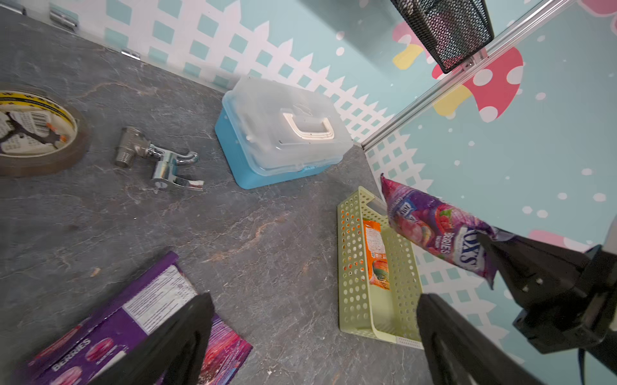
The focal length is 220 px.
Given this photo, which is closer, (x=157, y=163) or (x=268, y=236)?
(x=157, y=163)

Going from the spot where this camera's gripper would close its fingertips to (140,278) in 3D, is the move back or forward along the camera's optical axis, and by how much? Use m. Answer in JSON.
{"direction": "forward", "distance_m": 0.146}

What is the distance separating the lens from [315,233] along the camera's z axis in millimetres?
475

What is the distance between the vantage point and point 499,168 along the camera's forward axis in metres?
0.60

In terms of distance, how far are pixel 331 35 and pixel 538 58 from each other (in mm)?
564

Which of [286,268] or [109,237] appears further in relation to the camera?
[286,268]

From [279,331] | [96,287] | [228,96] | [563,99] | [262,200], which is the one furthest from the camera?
[563,99]

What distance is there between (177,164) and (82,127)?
4.16 inches

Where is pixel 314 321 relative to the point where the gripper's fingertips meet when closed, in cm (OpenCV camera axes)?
(0.5, 17.1, 28.2)

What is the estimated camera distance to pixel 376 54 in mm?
562

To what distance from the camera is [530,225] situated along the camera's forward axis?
0.55m

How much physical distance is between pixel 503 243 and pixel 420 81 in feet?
1.99

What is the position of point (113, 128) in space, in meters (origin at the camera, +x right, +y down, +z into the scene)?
(-0.279, -0.077, 0.303)

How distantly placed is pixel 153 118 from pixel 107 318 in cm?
26.9

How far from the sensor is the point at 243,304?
31.4cm

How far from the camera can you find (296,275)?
1.295ft

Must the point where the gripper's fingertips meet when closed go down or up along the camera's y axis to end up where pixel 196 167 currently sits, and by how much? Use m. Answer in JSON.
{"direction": "up", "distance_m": 0.080}

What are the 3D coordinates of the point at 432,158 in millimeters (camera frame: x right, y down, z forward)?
(414, -91, 737)

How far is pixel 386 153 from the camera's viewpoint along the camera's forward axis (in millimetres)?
865

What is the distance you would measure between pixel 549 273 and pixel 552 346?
0.06 meters

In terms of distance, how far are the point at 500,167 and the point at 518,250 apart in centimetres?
49.9

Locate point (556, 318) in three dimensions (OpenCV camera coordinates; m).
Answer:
(0.238, 0.121, 0.209)

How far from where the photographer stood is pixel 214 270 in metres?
0.31

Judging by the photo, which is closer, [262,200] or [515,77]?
[262,200]

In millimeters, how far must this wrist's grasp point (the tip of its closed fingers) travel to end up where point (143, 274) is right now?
248

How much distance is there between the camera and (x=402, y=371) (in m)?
0.46

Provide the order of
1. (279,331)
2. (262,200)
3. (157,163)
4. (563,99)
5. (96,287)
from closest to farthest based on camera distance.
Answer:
1. (96,287)
2. (157,163)
3. (279,331)
4. (262,200)
5. (563,99)
